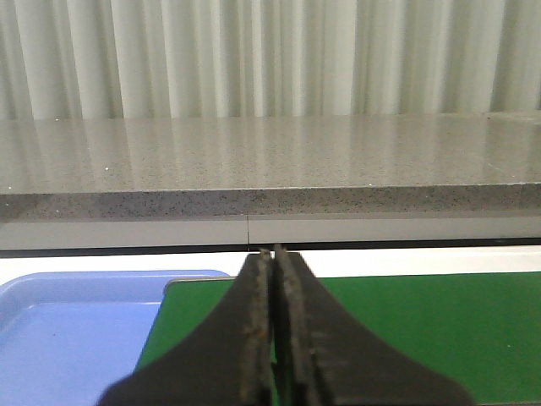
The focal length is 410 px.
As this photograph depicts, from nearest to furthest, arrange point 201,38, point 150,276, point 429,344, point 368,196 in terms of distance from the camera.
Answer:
point 429,344 → point 150,276 → point 368,196 → point 201,38

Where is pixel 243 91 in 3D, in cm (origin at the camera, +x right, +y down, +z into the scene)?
(-7.5, -24.4, 109.5)

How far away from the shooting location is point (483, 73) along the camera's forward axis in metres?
1.068

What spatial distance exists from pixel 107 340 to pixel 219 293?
137 mm

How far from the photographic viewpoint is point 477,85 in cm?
107.9

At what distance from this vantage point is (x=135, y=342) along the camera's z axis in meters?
0.410

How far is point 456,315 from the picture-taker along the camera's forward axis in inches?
13.13

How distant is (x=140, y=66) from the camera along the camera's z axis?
42.39 inches

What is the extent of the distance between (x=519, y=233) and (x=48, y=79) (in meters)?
1.121

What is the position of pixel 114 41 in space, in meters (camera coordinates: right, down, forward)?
(-0.399, -0.362, 1.064)

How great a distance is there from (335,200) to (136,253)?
0.296 metres

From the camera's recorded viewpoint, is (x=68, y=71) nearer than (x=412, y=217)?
No

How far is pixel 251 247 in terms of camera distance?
1.990 ft

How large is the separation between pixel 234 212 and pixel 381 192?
0.672ft

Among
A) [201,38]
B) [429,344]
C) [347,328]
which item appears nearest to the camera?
[347,328]

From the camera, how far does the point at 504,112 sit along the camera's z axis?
108.7 centimetres

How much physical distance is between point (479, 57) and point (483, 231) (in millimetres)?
634

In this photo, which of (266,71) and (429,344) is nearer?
(429,344)

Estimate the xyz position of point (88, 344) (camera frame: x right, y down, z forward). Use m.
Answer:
(-0.179, 0.157, 0.410)

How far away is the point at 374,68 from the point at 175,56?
0.508 meters

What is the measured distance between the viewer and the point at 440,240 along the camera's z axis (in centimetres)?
60.6

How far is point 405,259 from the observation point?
1.854 feet

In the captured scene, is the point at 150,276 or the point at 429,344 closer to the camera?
the point at 429,344
